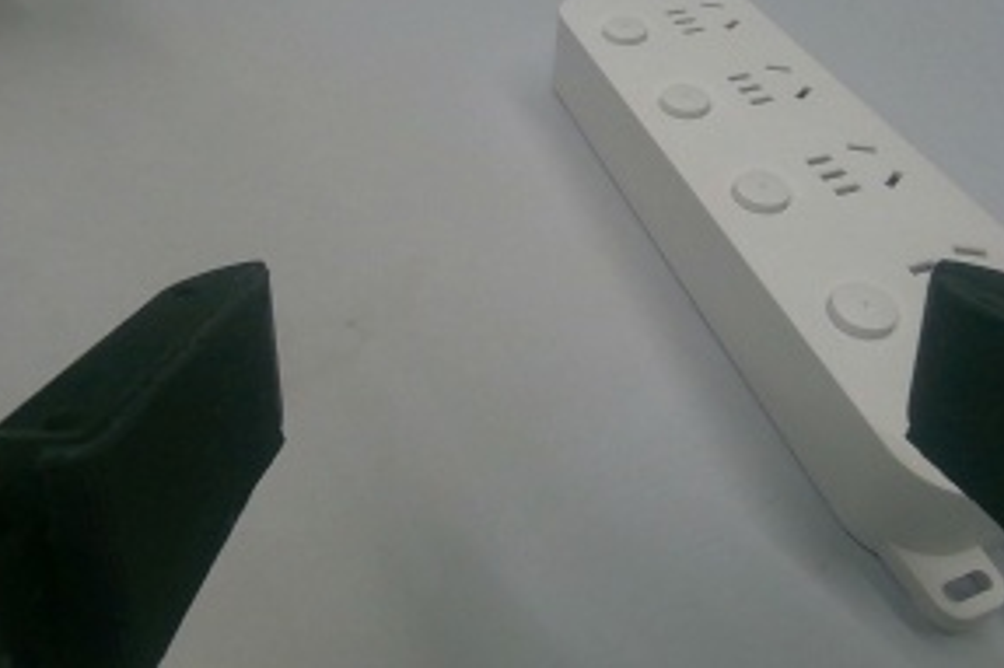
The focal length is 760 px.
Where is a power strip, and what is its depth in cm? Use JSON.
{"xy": [806, 218], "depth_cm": 18.8}
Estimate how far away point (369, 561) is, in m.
0.159
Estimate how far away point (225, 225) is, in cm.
22.8
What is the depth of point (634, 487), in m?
0.172
